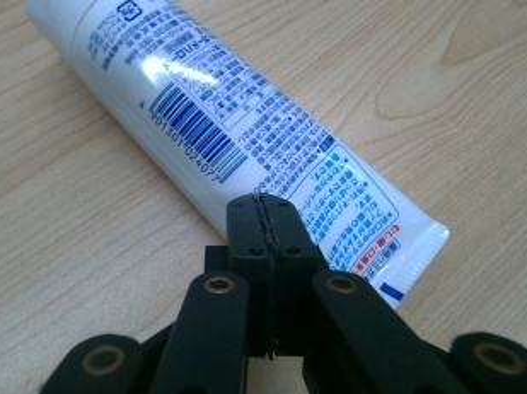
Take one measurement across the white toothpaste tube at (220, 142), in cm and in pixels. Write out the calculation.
Real span ≈ 4.3 cm
Edge pixels: (183, 188), (270, 83)
Span in pixels = √((270 - 183)² + (188 - 83)²) = 136 px
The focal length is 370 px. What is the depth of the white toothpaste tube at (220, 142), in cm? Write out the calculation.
Depth = focal length × real span / span in pixels = 370 × 4.3 / 136 = 11.7 cm
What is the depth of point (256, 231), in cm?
8.3
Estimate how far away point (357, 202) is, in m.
0.11
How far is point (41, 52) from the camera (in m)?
0.15
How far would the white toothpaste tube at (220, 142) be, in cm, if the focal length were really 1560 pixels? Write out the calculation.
Depth = focal length × real span / span in pixels = 1560 × 4.3 / 136 = 49.3 cm
